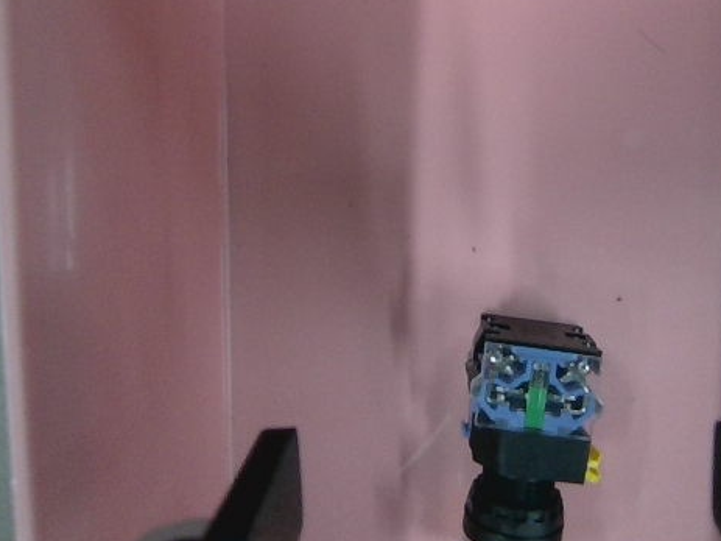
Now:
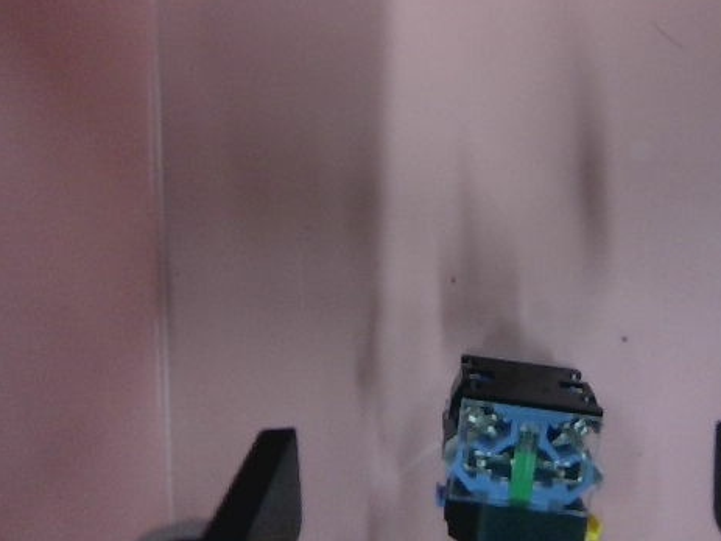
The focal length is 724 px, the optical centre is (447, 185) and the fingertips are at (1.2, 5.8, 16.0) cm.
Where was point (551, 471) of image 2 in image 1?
[559, 403]
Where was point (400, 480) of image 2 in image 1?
[429, 423]
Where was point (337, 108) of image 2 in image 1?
[375, 106]
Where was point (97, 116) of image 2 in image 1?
[179, 111]
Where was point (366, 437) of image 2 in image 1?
[399, 384]
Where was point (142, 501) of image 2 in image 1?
[206, 444]
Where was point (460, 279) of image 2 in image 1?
[480, 250]
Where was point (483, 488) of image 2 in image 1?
[503, 418]
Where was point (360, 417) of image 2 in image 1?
[394, 366]
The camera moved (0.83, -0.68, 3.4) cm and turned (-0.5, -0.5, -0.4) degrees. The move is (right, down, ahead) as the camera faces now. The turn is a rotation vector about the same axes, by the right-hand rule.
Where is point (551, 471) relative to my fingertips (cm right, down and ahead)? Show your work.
In image 1: (559, 403)
Lens distortion: small
With the camera's turn undone = (559, 403) rotated by (0.5, 0.5, 0.4) degrees = (564, 397)
Shift in y = 397 − 471 = -74 px
Pixels from centre = 397 − 185 = 212 px
Depth = (focal length × move down − pixels from centre × move ahead) / shift = (724 × (-0.68) − 212 × 3.4) / (-74) = (-492.32 − 720.8) / (-74) = -1213.12 / (-74) = 16.4 cm
Right of the camera = (x − centre x) × depth / focal length = (551 − 447) × 16.4 / 724 = 2.4 cm
Down from the camera = (y − centre y) × depth / focal length = (471 − 185) × 16.4 / 724 = 6.5 cm
Offset = (right, down, depth) − fingertips = (2.4, 6.5, 16.4) − (1.2, 5.8, 16.0) = (1.2, 0.7, 0.4) cm
Would closing now pinch that exact spot? yes
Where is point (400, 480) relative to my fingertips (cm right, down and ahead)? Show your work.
In image 1: (429, 423)
Lens distortion: small
With the camera's turn undone = (429, 423) rotated by (0.5, 0.5, 0.4) degrees = (434, 416)
Shift in y = 416 − 480 = -64 px
Pixels from centre = 416 − 185 = 231 px
Depth = (focal length × move down − pixels from centre × move ahead) / shift = (724 × (-0.68) − 231 × 3.4) / (-64) = (-492.32 − 785.4) / (-64) = -1277.72 / (-64) = 20.0 cm
Right of the camera = (x − centre x) × depth / focal length = (400 − 447) × 20.0 / 724 = -1.3 cm
Down from the camera = (y − centre y) × depth / focal length = (480 − 185) × 20.0 / 724 = 8.1 cm
Offset = (right, down, depth) − fingertips = (-1.3, 8.1, 20.0) − (1.2, 5.8, 16.0) = (-2.5, 2.3, 4.0) cm
Would closing now pinch that exact spot? no
